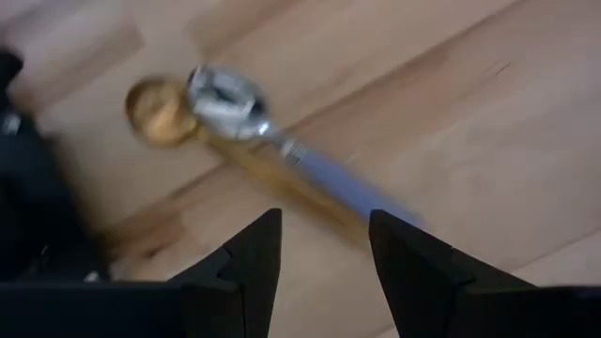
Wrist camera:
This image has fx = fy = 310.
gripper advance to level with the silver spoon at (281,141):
8.8 cm
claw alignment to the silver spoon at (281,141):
2.4 cm left, 0.9 cm up
